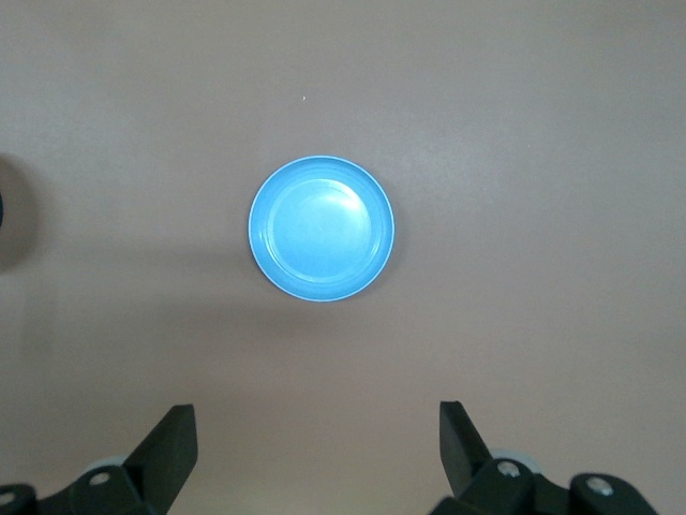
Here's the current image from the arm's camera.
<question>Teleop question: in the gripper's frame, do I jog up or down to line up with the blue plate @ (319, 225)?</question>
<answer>up</answer>
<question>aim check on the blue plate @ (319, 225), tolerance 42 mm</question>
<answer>no</answer>
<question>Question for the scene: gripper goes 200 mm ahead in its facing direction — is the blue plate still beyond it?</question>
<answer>yes</answer>
